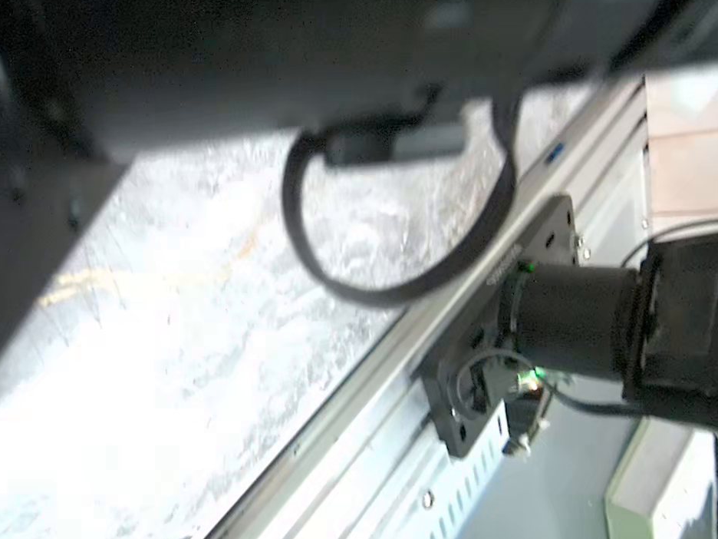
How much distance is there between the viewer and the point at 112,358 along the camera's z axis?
14.7cm

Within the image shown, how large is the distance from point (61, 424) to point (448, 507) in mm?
254

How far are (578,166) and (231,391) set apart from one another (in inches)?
13.54

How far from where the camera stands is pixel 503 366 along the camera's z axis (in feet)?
1.12

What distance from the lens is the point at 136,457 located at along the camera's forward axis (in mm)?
156

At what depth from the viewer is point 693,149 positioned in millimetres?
573

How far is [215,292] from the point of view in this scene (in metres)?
0.18

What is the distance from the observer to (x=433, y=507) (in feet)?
1.02

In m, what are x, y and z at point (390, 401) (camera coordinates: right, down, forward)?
(0.013, 0.063, 0.270)

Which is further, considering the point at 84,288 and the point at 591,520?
the point at 591,520

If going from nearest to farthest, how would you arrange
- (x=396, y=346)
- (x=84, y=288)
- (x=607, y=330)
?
1. (x=84, y=288)
2. (x=396, y=346)
3. (x=607, y=330)

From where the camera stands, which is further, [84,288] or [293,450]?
[293,450]

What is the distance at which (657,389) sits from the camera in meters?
0.30

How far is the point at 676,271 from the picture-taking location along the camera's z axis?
30.5 cm

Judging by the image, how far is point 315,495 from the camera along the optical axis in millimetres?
227

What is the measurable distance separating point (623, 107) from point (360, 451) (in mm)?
395

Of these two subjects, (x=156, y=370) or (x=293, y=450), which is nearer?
(x=156, y=370)

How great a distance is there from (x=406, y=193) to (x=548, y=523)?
338 mm

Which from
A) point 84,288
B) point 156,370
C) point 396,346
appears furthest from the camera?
point 396,346

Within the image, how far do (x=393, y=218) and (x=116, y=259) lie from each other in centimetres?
14.9

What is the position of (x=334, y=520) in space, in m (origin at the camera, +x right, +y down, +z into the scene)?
(-0.013, 0.111, 0.240)

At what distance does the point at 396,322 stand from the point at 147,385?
0.475 feet

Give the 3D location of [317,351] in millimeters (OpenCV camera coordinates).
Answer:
(-20, 34, 225)
